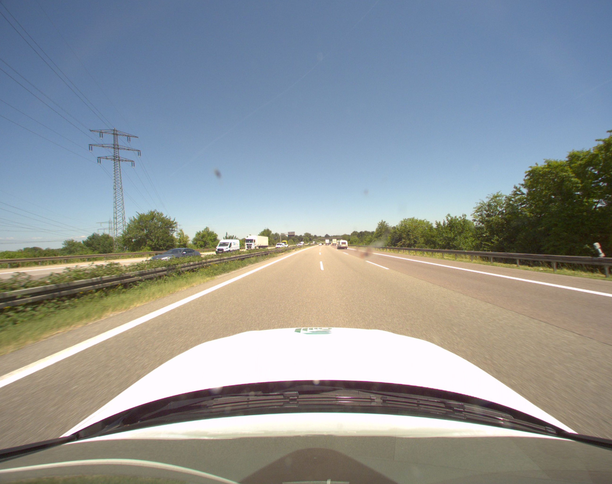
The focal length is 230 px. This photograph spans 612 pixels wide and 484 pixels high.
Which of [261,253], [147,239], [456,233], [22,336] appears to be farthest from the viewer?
[147,239]

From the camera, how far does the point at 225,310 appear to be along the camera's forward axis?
5341mm

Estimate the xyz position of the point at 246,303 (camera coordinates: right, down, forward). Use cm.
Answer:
(-164, 159, 586)

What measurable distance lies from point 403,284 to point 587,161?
1428cm

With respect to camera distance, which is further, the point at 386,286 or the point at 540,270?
the point at 540,270

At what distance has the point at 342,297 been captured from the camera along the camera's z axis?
6.41 m

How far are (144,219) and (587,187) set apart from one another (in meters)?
52.3

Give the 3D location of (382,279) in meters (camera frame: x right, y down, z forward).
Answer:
(2.90, 1.56, 9.23)

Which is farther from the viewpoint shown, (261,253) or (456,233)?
(456,233)

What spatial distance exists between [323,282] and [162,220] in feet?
141

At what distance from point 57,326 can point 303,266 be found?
1130 cm

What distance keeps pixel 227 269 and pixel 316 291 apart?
26.1ft

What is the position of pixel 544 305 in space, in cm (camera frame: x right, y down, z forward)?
(539, 147, 528)

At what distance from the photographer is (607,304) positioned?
535cm

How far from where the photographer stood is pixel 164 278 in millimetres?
9020

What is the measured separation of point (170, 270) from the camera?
9.37 metres

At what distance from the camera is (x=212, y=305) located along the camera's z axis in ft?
18.8

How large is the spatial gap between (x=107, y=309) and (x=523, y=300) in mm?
10114

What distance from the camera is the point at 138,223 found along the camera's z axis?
1588 inches

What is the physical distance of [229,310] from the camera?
5297mm

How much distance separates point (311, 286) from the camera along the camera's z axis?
805cm

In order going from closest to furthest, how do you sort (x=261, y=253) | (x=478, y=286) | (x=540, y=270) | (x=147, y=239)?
(x=478, y=286), (x=540, y=270), (x=261, y=253), (x=147, y=239)

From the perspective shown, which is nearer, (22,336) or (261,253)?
(22,336)
